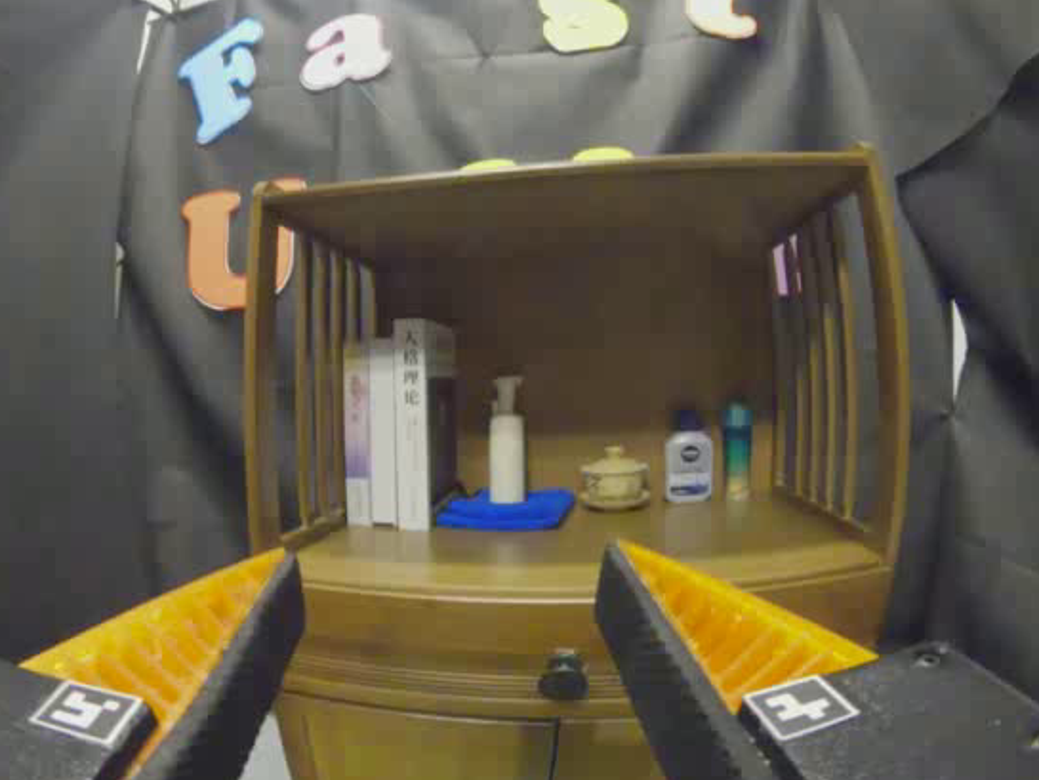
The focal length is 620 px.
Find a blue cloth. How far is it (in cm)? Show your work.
Position in the image: (534, 515)
Edges: (439, 509), (569, 509)
Apparent span = 569 - 439 = 130 px
Real span ≈ 14.8 cm
Distance from the camera = focal length · real span / apparent span = 620 · 14.8 / 130 = 70.6 cm
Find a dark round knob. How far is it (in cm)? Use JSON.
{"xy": [559, 681], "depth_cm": 38.3}
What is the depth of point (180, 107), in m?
1.370
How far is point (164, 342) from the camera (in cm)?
123.8
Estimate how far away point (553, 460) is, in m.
0.785
